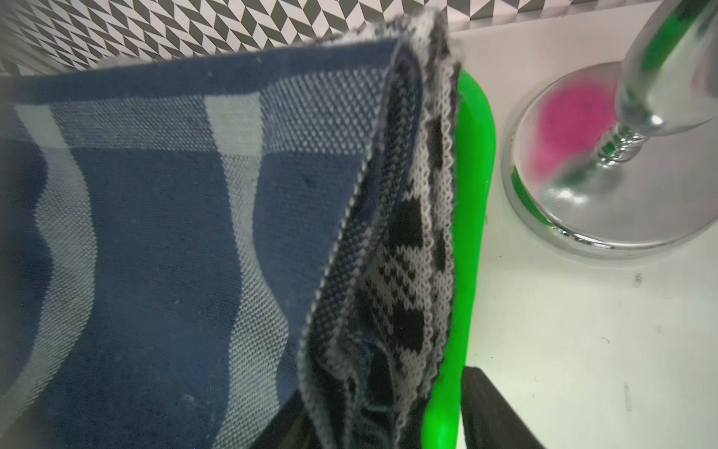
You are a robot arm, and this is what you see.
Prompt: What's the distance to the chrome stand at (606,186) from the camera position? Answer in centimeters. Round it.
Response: Approx. 19cm.

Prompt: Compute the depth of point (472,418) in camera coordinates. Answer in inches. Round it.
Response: Approx. 3in.

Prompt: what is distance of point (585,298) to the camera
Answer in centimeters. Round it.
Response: Approx. 19cm.

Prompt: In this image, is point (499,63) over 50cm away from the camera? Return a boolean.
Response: False

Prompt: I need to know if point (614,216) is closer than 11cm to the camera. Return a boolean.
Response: False

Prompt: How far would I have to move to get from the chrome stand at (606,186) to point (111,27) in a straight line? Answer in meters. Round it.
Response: Approx. 0.65m.

